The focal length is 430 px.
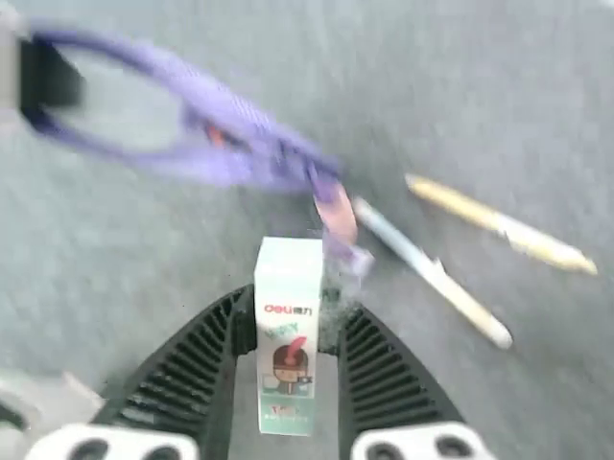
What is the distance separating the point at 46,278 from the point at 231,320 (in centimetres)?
30.4

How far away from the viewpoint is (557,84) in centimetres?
36.1

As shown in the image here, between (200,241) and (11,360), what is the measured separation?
0.168 m

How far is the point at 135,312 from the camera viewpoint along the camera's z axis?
0.333 metres

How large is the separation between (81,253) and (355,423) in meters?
0.334

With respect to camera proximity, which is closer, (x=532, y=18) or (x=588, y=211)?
(x=588, y=211)

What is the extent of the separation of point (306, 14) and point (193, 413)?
0.405 m

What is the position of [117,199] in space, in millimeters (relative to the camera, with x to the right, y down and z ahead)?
(-169, -26, 368)

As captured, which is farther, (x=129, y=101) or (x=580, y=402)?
(x=129, y=101)

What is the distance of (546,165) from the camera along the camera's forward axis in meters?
0.339

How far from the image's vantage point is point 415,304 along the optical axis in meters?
0.313

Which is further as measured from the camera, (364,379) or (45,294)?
(45,294)

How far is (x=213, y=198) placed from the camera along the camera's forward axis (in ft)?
1.179

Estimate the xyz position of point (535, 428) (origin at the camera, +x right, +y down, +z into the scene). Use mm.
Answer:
(140, 126, 277)

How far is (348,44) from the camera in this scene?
0.396 meters

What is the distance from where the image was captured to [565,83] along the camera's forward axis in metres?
0.360

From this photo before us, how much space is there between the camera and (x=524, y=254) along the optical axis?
1.040ft
